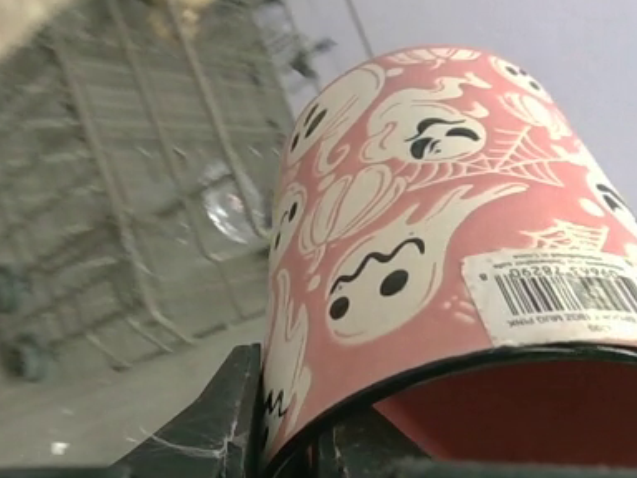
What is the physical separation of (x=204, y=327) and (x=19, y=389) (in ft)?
0.671

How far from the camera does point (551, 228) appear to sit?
0.104 metres

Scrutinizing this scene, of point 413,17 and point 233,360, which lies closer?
point 233,360

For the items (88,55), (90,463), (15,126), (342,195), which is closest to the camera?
(342,195)

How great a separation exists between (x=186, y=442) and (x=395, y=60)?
0.111 m

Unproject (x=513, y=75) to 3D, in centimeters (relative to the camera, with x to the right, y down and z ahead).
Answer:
(4.6, -3.9, 15.9)

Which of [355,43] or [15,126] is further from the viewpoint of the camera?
[355,43]

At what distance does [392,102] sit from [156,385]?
450mm

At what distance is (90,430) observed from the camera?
18.56 inches

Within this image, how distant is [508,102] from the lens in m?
0.144

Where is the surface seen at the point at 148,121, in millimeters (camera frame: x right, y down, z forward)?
(-175, -119, 669)

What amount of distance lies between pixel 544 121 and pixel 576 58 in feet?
2.407

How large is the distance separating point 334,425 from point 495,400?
7.2 centimetres

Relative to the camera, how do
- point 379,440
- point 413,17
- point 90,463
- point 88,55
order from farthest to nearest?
1. point 413,17
2. point 88,55
3. point 90,463
4. point 379,440

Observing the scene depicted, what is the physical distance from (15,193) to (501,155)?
0.471 metres

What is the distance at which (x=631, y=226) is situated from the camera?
0.116 meters

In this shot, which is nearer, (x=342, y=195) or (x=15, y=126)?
(x=342, y=195)

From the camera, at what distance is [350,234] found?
118 millimetres

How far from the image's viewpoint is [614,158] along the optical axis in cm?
79.0

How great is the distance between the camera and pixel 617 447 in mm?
132

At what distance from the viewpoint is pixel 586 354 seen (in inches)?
3.35

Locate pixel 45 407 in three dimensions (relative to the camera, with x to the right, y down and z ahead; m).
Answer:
(-0.196, 0.121, 0.449)

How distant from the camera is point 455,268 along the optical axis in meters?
0.099
